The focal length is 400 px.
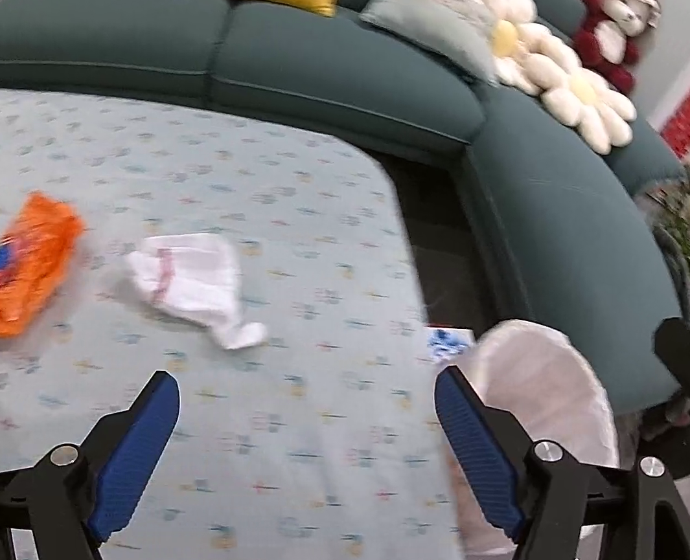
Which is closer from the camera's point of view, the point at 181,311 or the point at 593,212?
the point at 181,311

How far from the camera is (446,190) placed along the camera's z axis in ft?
4.45

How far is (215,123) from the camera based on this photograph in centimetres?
45.8

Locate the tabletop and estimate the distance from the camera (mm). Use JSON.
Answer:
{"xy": [238, 180], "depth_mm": 415}

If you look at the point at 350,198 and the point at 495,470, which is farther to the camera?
the point at 350,198

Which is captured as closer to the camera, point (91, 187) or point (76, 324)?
point (76, 324)

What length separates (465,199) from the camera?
103.2cm

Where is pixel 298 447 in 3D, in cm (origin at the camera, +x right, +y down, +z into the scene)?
(-3.3, 12.8, 28.3)

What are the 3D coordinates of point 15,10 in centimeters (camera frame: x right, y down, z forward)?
(-77.3, -65.1, 53.6)

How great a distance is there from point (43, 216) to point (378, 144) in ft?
2.82

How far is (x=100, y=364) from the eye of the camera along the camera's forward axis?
25.5 cm

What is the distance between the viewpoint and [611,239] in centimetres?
80.1

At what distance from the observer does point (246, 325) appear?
0.32m

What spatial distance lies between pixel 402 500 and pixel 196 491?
0.16 meters

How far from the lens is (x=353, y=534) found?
0.26 metres

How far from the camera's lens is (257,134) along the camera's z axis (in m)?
0.47

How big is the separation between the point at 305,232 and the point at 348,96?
58.4cm

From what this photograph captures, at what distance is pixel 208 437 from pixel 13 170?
0.34 metres

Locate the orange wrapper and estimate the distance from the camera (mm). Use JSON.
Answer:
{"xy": [21, 268], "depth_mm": 248}
